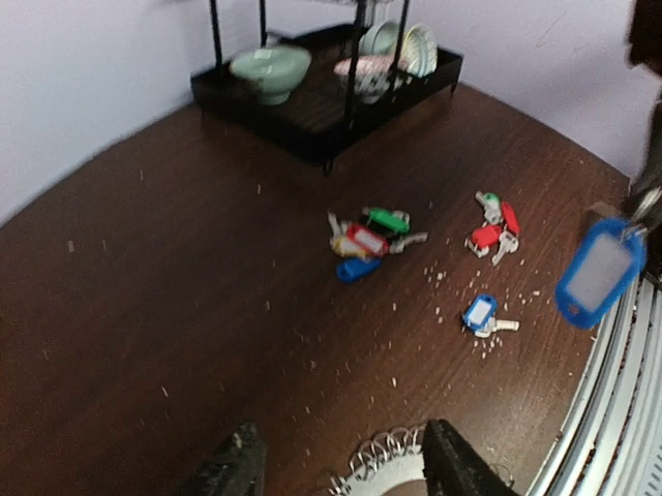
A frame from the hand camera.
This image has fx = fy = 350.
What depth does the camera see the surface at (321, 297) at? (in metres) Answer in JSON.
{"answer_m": 0.322}
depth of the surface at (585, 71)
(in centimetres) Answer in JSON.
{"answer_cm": 47.6}
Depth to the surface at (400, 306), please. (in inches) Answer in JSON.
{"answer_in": 12.6}
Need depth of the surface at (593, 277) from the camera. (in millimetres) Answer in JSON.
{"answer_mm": 94}
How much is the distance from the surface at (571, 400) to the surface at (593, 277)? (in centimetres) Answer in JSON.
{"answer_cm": 25.1}
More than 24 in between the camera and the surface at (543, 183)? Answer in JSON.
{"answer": false}
